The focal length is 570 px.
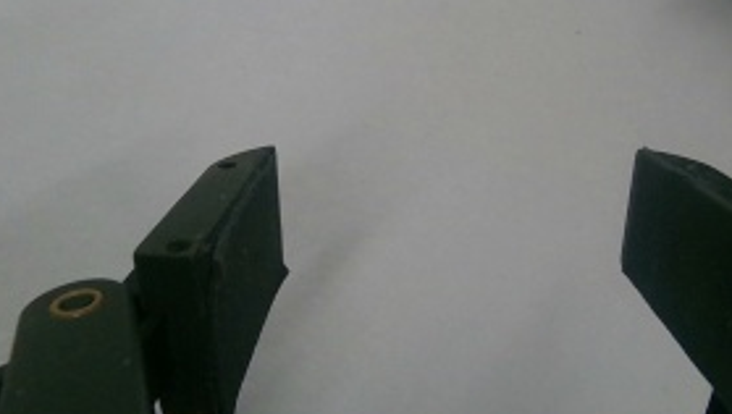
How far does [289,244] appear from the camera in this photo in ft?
0.525

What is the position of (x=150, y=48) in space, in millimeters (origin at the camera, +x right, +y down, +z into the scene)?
(-63, -47, 169)

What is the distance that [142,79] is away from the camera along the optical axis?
16.5cm

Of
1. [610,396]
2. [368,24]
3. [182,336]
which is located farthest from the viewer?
[368,24]

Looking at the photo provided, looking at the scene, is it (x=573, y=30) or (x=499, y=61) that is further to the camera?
(x=573, y=30)

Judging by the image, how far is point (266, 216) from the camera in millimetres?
97

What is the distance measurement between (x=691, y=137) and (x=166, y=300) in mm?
244

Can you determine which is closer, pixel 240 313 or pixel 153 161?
pixel 240 313

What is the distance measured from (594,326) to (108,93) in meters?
0.164

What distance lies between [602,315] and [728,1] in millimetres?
230

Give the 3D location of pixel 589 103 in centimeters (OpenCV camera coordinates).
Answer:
(9.2, -4.3, 22.8)

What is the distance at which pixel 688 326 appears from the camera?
89 mm

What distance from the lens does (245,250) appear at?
86mm

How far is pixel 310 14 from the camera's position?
7.71 inches

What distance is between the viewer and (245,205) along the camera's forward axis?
0.085m

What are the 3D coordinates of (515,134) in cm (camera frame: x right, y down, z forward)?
(5.5, -2.7, 20.7)

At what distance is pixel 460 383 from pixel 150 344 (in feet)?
0.358

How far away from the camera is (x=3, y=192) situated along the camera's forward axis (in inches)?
5.53

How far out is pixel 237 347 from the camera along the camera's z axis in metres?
0.083

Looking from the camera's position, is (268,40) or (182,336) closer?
(182,336)

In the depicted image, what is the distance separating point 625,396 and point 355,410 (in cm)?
9.0

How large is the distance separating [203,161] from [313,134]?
1.36 inches

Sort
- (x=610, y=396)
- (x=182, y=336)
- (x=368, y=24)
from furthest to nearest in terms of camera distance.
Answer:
(x=368, y=24), (x=610, y=396), (x=182, y=336)
